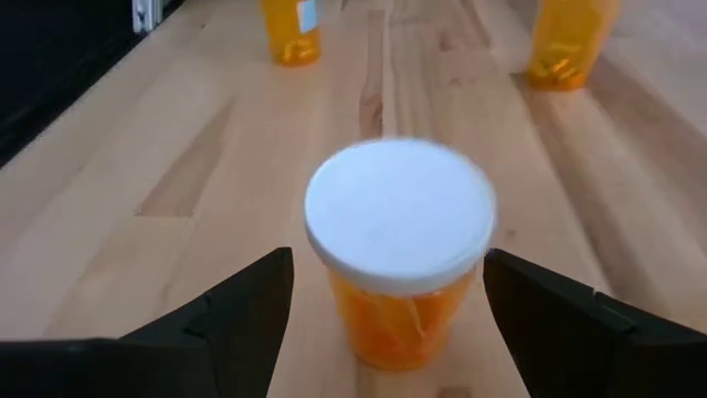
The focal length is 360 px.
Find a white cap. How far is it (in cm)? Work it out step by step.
Pixel: (401, 199)
Edge pixels: (305, 217), (495, 217)
Size in pixels = 495 − 305 = 190 px
Real size ≈ 4.3 cm
Depth = focal length × real size / size in pixels = 360 × 4.3 / 190 = 8.1 cm
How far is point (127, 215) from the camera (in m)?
0.179
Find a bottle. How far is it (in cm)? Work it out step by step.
Pixel: (576, 21)
Edge pixels: (534, 36), (600, 48)
Size in pixels = √((600 − 534)² + (48 − 36)²) = 67 px
Real size ≈ 3.9 cm
Depth = focal length × real size / size in pixels = 360 × 3.9 / 67 = 21.0 cm
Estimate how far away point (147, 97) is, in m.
0.259
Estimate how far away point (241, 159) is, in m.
0.203
